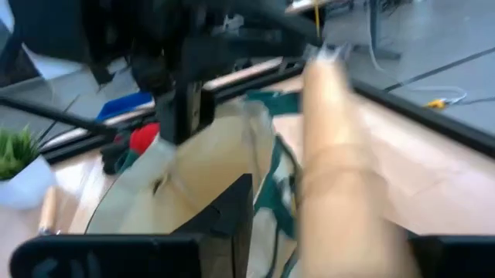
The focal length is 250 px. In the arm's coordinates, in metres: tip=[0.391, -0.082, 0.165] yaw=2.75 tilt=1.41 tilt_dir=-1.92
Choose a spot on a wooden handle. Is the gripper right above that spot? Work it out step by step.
Wooden handle: at (49, 208)
Where the gripper would land: below the image
Gap right in the image ≈ -0.369 m
Gap up in the image ≈ 0.196 m
Image right, in the arm's axes = (cos(yaw), sin(yaw)) = (cos(2.75), sin(2.75)) = (-0.924, 0.382)
Image up, in the arm's axes = (-sin(yaw), cos(yaw)) = (-0.382, -0.924)
Move = gap right × image right + gap up × image up = -0.369 × (-0.924, 0.382) + 0.196 × (-0.382, -0.924) = (0.266, -0.322) m
Target = tip + move = (0.391, -0.082) + (0.266, -0.322) = (0.657, -0.404) m
Distance to move = √(0.266² + (-0.322)²) = 0.418 m
Lined up (within 0.02 m)? 0.418 ≥ 0.02, so no
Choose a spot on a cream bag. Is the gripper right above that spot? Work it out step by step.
Cream bag: at (178, 177)
Where the gripper would land: below the image
Gap right in the image ≈ -0.076 m
Gap up in the image ≈ 0.067 m
Image right, in the arm's axes = (cos(yaw), sin(yaw)) = (cos(2.75), sin(2.75)) = (-0.924, 0.382)
Image up, in the arm's axes = (-sin(yaw), cos(yaw)) = (-0.382, -0.924)
Move = gap right × image right + gap up × image up = -0.076 × (-0.924, 0.382) + 0.067 × (-0.382, -0.924) = (0.045, -0.091) m
Target = tip + move = (0.391, -0.082) + (0.045, -0.091) = (0.436, -0.173) m
Distance to move = √(0.045² + (-0.091)²) = 0.102 m
Lined up (within 0.02 m)? 0.102 ≥ 0.02, so no
